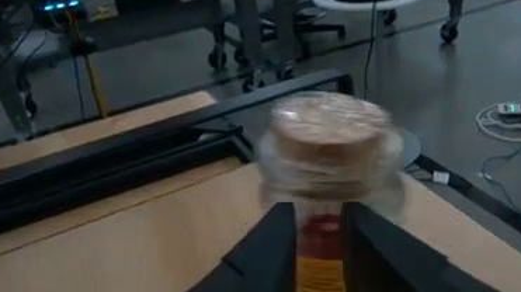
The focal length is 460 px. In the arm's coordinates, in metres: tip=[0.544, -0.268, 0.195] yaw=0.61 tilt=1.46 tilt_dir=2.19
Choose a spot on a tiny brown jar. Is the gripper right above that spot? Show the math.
Tiny brown jar: pixel (329, 141)
Spot straight below the gripper: (318, 220)
Gap right in the image ≈ 0.004 m
Gap up in the image ≈ 0.004 m
Image right, in the arm's axes = (cos(yaw), sin(yaw)) = (cos(0.61), sin(0.61)) = (0.820, 0.573)
Image up, in the arm's axes = (-sin(yaw), cos(yaw)) = (-0.573, 0.820)
Move = gap right × image right + gap up × image up = 0.004 × (0.820, 0.573) + 0.004 × (-0.573, 0.820) = (0.001, 0.006) m
Target = tip + move = (0.544, -0.268) + (0.001, 0.006) = (0.545, -0.262) m
Distance to move = √(0.001² + 0.006²) = 0.006 m
Lined up (within 0.02 m)? 0.006 < 0.02, so yes
